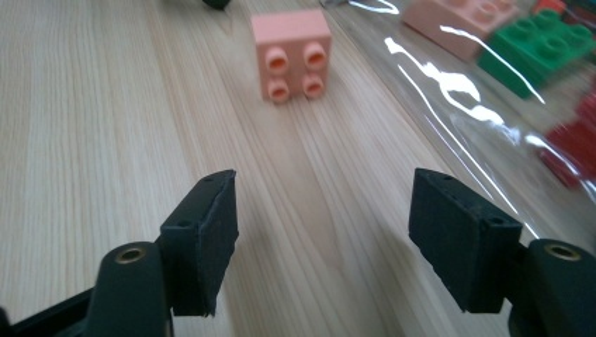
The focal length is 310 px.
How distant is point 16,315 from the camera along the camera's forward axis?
9.7 centimetres

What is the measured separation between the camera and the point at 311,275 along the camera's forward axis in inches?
4.08

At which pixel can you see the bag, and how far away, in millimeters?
(494, 91), 150 millimeters

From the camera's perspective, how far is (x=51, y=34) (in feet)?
0.570

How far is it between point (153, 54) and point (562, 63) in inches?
7.76

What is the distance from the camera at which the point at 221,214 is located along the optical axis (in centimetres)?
7.7

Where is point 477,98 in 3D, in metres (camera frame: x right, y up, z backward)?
(0.087, 0.034, -0.148)

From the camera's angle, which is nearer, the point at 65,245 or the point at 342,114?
the point at 65,245

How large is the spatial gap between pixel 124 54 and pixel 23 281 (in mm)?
118

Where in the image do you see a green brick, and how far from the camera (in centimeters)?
[541, 48], 13.6 centimeters

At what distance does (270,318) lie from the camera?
9.7 centimetres

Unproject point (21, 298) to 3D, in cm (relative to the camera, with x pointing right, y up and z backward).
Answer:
(-9.0, -4.2, -9.9)

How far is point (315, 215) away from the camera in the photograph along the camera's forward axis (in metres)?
0.115

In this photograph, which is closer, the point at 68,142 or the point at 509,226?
the point at 509,226

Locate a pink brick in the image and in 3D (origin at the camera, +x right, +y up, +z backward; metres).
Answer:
(291, 54), at (-0.002, 0.047, -0.126)

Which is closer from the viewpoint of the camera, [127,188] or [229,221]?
[229,221]

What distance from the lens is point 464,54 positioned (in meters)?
0.159

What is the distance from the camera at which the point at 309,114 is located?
14.2cm

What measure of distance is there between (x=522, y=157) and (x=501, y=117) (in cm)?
2.3
